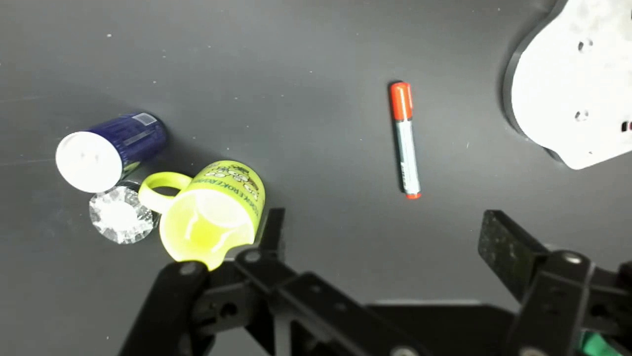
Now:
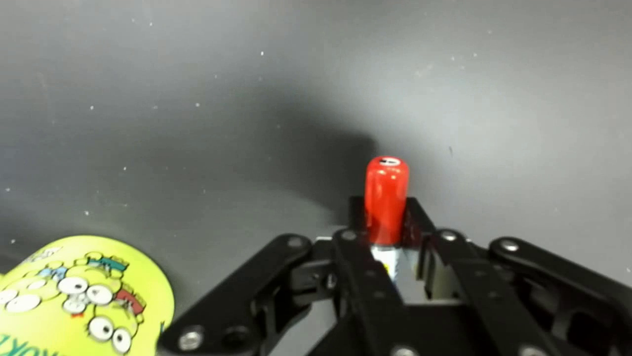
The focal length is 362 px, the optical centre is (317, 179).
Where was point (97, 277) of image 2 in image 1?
[239, 172]
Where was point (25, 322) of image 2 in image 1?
[224, 179]
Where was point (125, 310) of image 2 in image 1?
[253, 186]
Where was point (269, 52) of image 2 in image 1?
[314, 71]
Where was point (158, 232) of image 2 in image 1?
[260, 158]
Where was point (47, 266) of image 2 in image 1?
[219, 167]
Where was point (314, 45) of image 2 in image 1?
[333, 67]
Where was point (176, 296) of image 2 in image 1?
[266, 193]
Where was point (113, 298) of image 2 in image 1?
[248, 180]
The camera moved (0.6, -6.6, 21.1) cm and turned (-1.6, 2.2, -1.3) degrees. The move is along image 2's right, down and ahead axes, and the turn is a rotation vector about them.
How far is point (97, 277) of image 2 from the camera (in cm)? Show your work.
In image 1: (239, 172)
Lens distortion: small
Without the rotation = (239, 172) rotated by (1.6, -2.2, 1.3) degrees = (225, 160)
Disparity in x = 225 - 97 = 128 px
Pixels from centre = 225 - 317 = -92 px
Depth = (focal length * move right - pixels from centre * move ahead) / disparity = (362 * 0.6 - (-92) * 21.1) / 128 = (217.2 - (-1941.2)) / 128 = 2158.4 / 128 = 16.9 cm
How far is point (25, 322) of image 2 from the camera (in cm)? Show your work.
In image 1: (224, 179)
Lens distortion: small
Without the rotation = (224, 179) rotated by (1.6, -2.2, 1.3) degrees = (209, 167)
Disparity in x = 209 - 25 = 184 px
Pixels from centre = 209 - 317 = -108 px
Depth = (focal length * move right - pixels from centre * move ahead) / disparity = (362 * 0.6 - (-108) * 21.1) / 184 = (217.2 - (-2278.8)) / 184 = 2496 / 184 = 13.6 cm
